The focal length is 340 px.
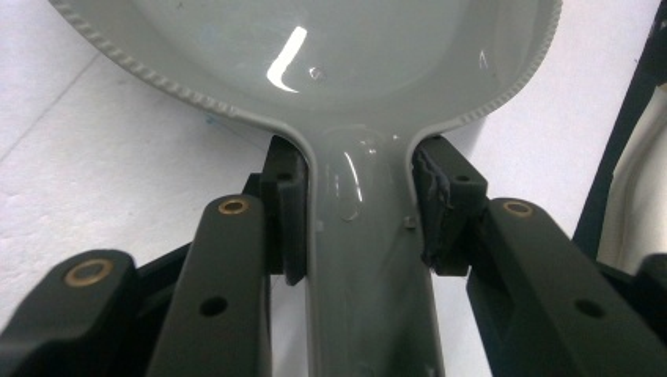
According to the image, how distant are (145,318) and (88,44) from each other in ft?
0.342

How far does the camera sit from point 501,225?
72 millimetres

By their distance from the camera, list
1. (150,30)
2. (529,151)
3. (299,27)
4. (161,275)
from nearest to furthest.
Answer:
(161,275)
(150,30)
(299,27)
(529,151)

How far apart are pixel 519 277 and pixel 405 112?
6.5 centimetres

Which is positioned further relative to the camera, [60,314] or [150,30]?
[150,30]

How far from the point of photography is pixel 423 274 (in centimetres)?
8.5

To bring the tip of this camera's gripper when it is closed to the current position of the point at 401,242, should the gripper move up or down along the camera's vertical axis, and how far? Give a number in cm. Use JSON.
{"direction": "down", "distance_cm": 1.8}

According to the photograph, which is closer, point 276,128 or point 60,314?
point 60,314

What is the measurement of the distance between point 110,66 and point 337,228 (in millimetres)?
98

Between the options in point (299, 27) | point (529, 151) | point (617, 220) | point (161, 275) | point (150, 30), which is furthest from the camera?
point (617, 220)

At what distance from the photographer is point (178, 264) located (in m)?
0.074

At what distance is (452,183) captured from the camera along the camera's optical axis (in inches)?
2.99

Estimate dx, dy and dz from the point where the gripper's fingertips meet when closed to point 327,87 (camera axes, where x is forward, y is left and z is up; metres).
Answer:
(0.009, 0.007, 0.030)

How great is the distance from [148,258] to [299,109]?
0.226 ft

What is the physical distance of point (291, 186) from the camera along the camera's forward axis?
0.078 metres

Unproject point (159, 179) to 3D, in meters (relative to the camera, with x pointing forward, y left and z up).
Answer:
(0.115, 0.059, 0.003)

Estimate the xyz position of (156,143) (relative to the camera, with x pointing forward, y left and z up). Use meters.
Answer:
(0.117, 0.061, 0.016)

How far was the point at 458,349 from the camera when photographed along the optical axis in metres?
0.132

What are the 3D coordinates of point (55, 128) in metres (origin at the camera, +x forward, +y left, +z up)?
(0.110, 0.090, 0.020)

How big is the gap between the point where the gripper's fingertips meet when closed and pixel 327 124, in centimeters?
1.7

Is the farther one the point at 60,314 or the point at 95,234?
the point at 95,234

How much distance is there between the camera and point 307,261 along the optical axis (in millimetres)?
87

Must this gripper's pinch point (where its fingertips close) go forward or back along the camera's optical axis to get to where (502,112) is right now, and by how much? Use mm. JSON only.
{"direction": "forward", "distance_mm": 47}

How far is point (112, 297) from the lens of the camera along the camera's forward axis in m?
0.053

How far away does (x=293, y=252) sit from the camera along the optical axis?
8.3 cm

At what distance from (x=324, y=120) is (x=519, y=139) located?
10.1 cm

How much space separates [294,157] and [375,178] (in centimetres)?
2.3
